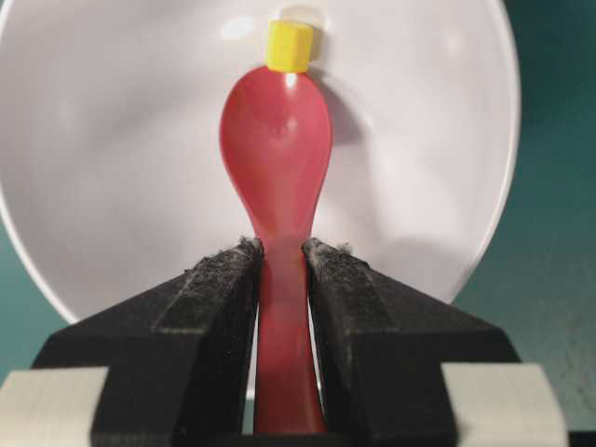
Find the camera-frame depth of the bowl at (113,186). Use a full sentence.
From the look of it, the bowl at (113,186) is 21.3cm from the camera.
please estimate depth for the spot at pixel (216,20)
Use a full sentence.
The range from the camera to the spot at pixel (216,20) is 21.0cm.
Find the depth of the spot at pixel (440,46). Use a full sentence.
The z-distance from the camera to the spot at pixel (440,46) is 17.2cm.
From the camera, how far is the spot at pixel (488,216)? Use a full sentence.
In this image, the depth of the spot at pixel (488,216) is roughly 15.9cm.
